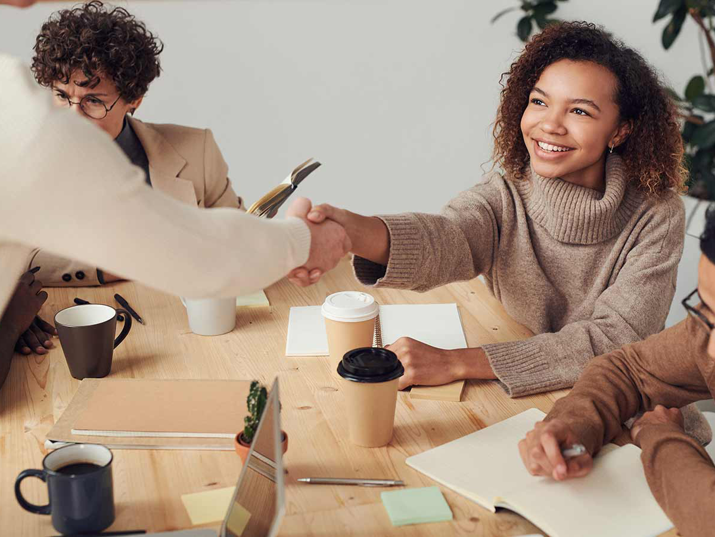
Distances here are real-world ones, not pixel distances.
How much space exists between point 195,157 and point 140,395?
3.26ft

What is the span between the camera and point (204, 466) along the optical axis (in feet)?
3.72

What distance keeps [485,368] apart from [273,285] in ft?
1.98

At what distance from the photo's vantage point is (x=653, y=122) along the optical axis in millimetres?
1664

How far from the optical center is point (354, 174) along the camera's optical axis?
3.92 meters

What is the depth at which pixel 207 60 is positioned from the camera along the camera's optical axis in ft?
11.8

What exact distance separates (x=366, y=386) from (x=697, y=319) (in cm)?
45

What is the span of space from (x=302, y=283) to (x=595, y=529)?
708 mm

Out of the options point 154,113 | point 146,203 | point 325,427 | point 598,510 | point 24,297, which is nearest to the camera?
point 146,203

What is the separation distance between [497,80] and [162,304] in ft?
8.67

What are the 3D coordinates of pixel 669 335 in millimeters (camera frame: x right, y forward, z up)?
(483, 1275, -104)

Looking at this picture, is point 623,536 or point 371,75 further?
point 371,75

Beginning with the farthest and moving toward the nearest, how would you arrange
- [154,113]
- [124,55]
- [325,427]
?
1. [154,113]
2. [124,55]
3. [325,427]

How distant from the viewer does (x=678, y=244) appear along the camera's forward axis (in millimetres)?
1608

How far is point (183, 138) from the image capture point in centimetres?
217

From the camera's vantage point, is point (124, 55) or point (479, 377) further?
point (124, 55)

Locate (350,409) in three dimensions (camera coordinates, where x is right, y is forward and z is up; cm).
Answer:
(-1, 116, -20)

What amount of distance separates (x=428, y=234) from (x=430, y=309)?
0.65 ft

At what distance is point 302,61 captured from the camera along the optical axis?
3699 mm

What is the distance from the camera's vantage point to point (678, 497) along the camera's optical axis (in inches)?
39.8

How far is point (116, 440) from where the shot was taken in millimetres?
1178

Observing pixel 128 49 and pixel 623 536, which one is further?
pixel 128 49

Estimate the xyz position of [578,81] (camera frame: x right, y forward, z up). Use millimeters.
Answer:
(434, 1622, 367)
